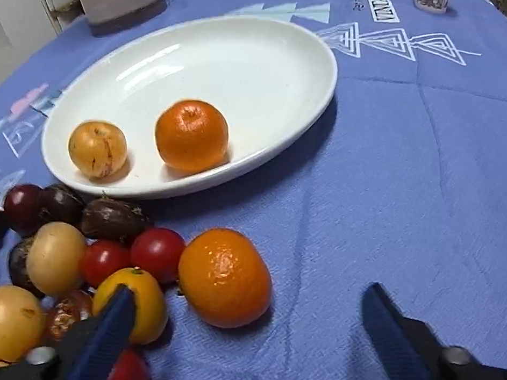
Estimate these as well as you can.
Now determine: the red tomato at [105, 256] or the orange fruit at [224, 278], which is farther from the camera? Probably the red tomato.
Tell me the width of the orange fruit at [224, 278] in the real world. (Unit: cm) 3.8 cm, roughly.
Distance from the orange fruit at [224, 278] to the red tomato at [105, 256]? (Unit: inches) Estimated: 2.9 in.
